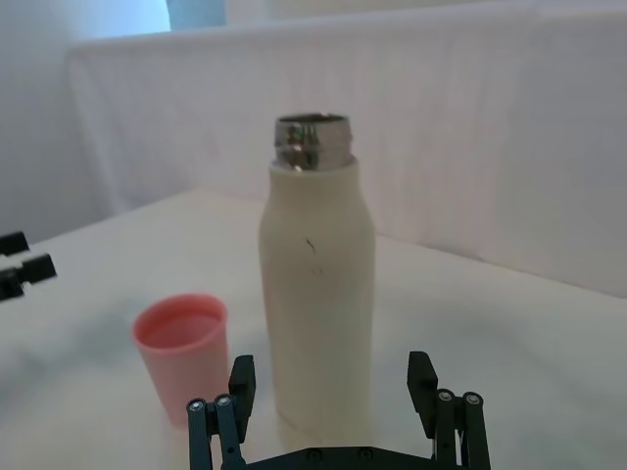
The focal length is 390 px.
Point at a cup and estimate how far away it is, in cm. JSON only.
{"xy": [179, 335], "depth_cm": 31.4}
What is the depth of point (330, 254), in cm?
19.1
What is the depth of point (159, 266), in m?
0.529
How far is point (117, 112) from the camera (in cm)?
86.5
